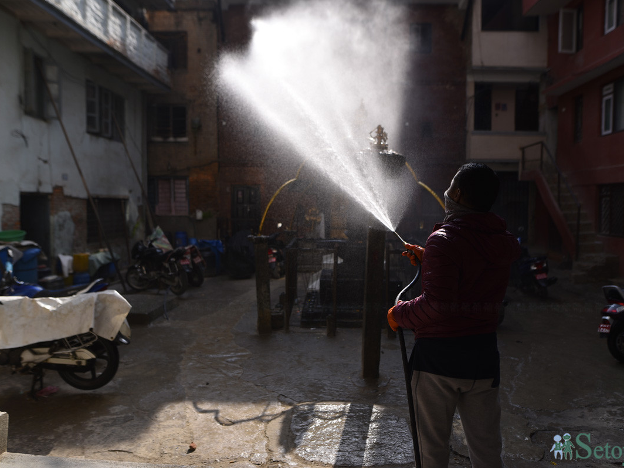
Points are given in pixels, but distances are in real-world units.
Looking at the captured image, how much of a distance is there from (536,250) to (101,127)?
14992 millimetres

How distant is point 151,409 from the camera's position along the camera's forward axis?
4.20 meters

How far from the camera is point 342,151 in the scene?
9383mm

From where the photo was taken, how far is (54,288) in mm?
8776

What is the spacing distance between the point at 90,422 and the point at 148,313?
3.46m

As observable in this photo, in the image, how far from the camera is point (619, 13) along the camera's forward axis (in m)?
11.5

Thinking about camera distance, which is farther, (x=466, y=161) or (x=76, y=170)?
(x=466, y=161)

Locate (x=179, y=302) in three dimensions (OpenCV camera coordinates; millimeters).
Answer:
(-2723, 1407, 9150)

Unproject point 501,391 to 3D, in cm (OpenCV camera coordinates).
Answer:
(198, 164, 464)

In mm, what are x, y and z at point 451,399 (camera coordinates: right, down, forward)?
(713, 841, 2268)

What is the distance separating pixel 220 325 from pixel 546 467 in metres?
5.19

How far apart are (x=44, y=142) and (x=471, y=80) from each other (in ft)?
45.2

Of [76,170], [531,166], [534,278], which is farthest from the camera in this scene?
[531,166]

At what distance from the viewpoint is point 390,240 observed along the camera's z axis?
8.20 metres

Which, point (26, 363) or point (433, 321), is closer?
point (433, 321)

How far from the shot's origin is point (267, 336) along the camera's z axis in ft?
21.5

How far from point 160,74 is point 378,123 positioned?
7.99 m

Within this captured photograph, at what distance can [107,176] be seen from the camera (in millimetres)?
13608

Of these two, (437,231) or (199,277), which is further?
(199,277)

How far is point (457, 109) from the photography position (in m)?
16.5

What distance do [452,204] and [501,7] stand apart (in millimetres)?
17359

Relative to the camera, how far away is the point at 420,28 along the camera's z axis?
16.8 meters

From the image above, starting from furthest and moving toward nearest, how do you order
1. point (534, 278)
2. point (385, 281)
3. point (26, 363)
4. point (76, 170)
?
point (76, 170) → point (534, 278) → point (385, 281) → point (26, 363)
